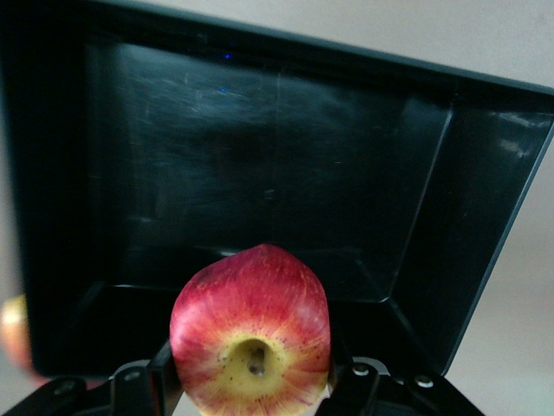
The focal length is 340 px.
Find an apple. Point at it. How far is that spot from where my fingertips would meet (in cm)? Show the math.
Where the fingertips would meet: at (258, 338), depth ~ 16.4 cm
Apple: at (251, 342), depth ~ 13.0 cm
Forward = object depth - fingertip depth = 13.0 - 16.4 = -3.4 cm
Right of the fingertips ~ -0.1 cm
Down from the fingertips ~ -1.1 cm
Distance = sqrt(forward**2 + right**2 + down**2) = sqrt((-3.4)**2 + (-0.1)**2 + (-1.1)**2) = 3.6 cm
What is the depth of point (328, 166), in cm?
30.7
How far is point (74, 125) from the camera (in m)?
0.24
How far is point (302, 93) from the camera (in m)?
0.28
